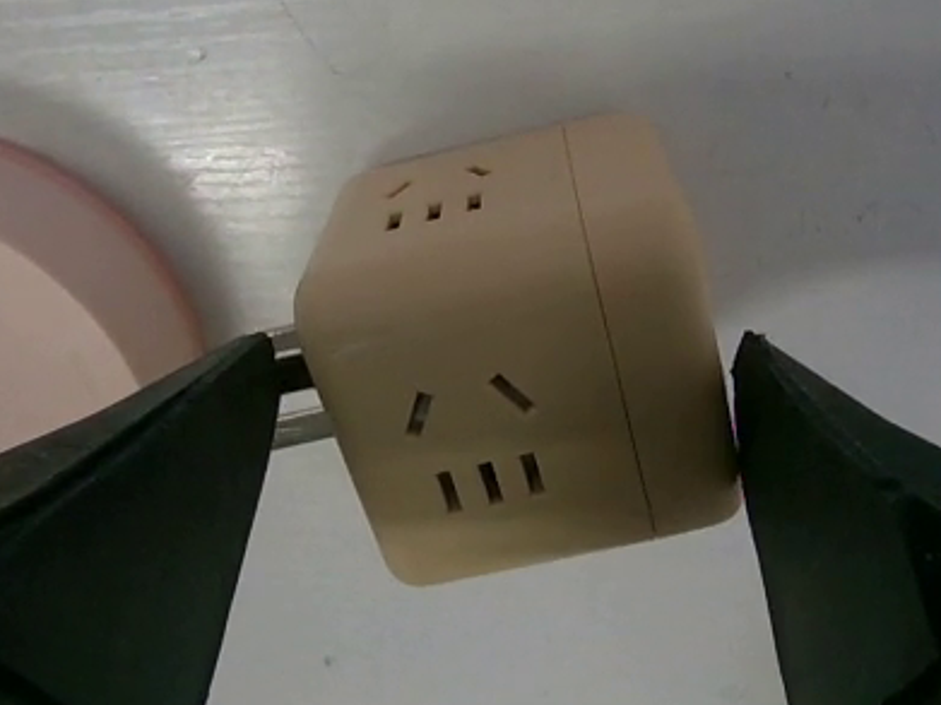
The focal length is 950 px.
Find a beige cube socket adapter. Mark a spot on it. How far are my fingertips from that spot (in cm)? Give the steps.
Where the fingertips would meet: pixel (500, 363), depth ≈ 14.9 cm
Beige cube socket adapter: pixel (506, 316), depth ≈ 12.7 cm
Forward = object depth - fingertip depth = 12.7 - 14.9 = -2.2 cm
Right of the fingertips ≈ 0.2 cm
Down from the fingertips ≈ -0.9 cm
Total distance = √(forward² + right² + down²) = √((-2.2)² + 0.2² + (-0.9)²) = 2.4 cm
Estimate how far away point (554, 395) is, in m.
0.13
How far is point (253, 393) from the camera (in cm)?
13.9
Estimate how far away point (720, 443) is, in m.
0.14
